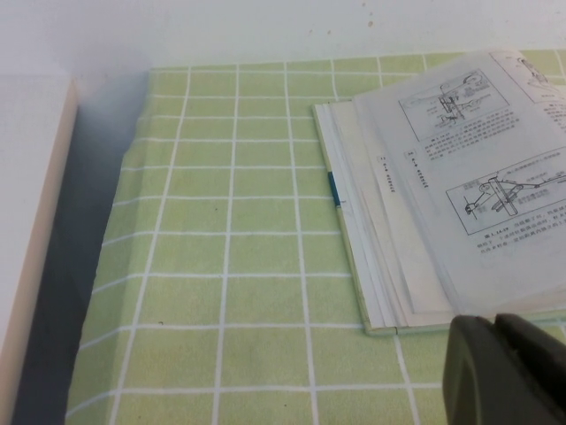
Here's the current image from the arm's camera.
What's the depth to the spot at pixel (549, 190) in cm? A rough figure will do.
Approx. 34 cm
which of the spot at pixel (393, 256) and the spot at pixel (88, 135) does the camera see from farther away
The spot at pixel (88, 135)
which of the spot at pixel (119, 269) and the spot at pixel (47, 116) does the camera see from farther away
The spot at pixel (47, 116)
